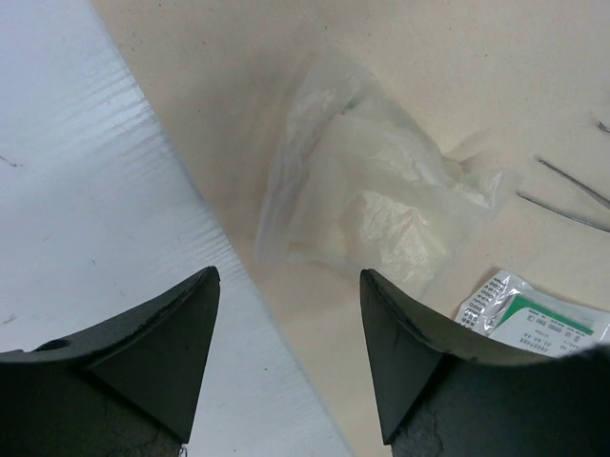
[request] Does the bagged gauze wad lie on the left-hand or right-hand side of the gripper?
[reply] Right
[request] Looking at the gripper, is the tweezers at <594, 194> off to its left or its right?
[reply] Right
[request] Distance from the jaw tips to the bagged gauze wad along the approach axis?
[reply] 5.7 cm
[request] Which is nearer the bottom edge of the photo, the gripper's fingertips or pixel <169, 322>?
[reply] Pixel <169, 322>
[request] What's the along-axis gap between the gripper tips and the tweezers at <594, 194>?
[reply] 7.4 cm
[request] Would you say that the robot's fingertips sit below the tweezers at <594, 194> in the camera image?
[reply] Yes
